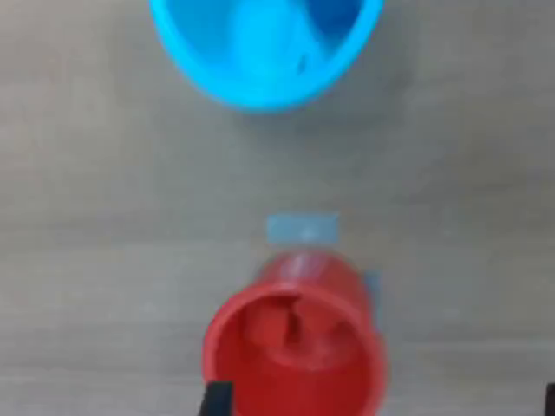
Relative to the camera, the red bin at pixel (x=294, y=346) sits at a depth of 34.6 centimetres.
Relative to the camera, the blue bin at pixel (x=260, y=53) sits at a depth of 29.3 centimetres.
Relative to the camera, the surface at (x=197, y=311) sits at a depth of 36.0 centimetres.
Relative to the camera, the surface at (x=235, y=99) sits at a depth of 23.5 centimetres.
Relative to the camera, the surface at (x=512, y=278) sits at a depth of 31.4 centimetres.
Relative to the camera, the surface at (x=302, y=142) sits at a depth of 31.3 centimetres.
